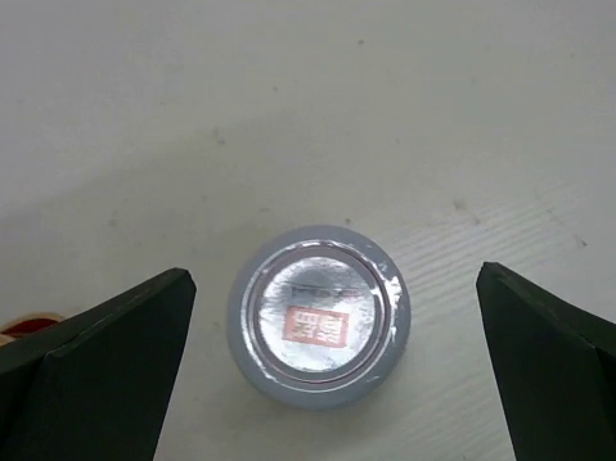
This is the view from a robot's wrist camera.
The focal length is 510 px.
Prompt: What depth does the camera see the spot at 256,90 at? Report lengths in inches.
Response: The spot at 256,90 sits about 12.2 in away.

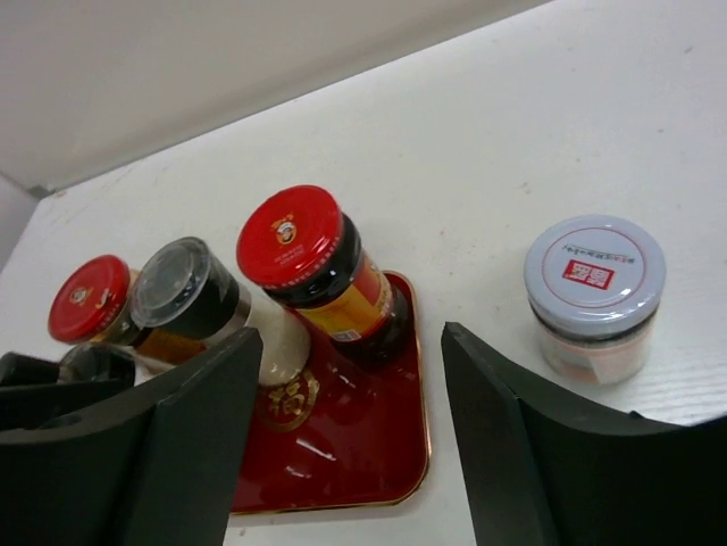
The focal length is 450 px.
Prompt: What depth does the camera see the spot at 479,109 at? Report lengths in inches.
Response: The spot at 479,109 sits about 17.0 in away.

